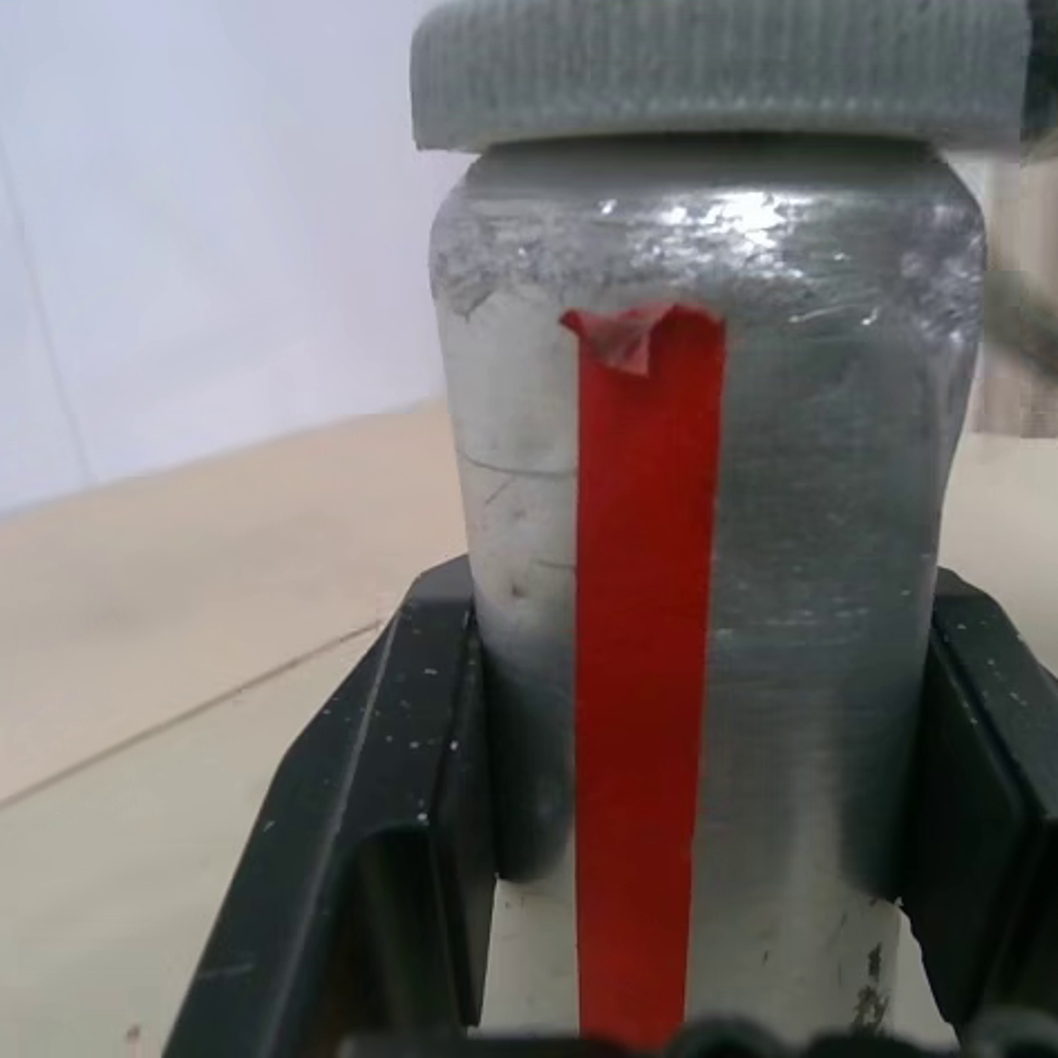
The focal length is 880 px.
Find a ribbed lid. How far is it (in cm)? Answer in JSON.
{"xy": [721, 61], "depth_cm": 5.5}
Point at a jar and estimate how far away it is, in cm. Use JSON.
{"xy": [703, 609], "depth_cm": 6.2}
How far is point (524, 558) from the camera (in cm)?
6.6
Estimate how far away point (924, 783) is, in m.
0.072
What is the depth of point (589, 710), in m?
0.066
